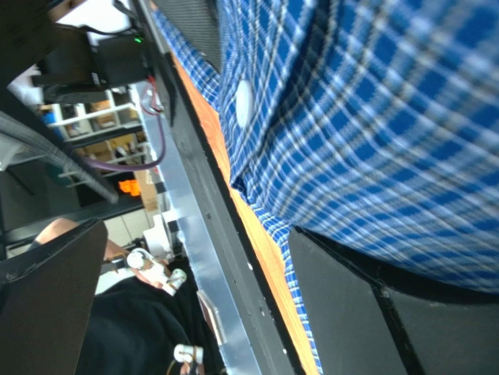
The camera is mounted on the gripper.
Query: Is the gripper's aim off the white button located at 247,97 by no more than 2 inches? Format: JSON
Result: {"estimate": false}
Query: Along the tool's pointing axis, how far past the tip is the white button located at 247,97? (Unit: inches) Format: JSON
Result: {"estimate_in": 0.4}
